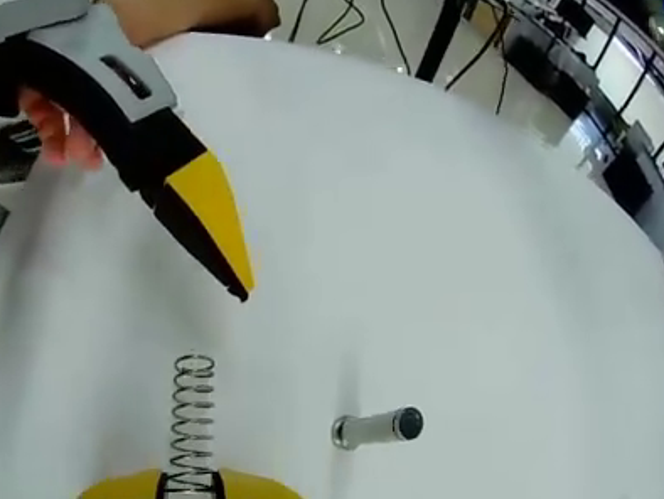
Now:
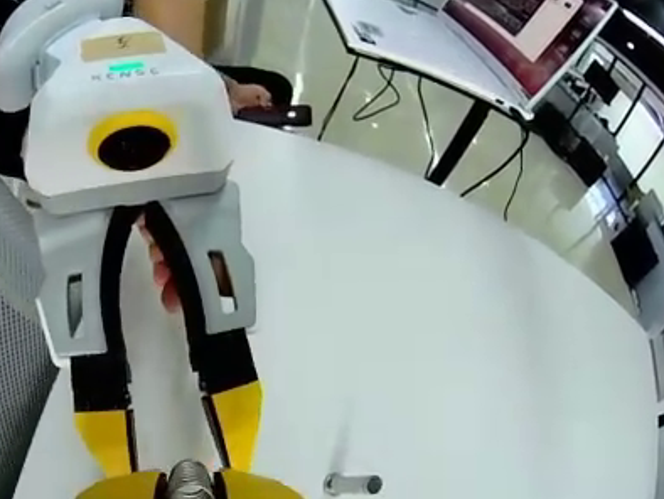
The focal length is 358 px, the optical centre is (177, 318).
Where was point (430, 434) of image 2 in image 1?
[464, 350]
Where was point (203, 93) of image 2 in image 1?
moved
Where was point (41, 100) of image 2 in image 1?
moved
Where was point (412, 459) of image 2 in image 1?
[446, 385]
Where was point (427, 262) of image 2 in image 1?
[420, 149]
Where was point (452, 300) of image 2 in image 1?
[459, 190]
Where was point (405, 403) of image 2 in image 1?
[426, 311]
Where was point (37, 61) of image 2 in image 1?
moved
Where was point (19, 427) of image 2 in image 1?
out of view
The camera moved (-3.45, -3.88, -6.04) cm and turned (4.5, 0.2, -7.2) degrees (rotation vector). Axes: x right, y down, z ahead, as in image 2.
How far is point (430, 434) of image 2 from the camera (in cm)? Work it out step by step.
Same point in image 1: (464, 350)
Lens distortion: too large to triangulate
Depth ≈ 22.0 cm
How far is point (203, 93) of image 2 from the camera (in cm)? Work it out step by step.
Same point in image 1: it moved, so can't triangulate
Depth ≈ 8.2 cm
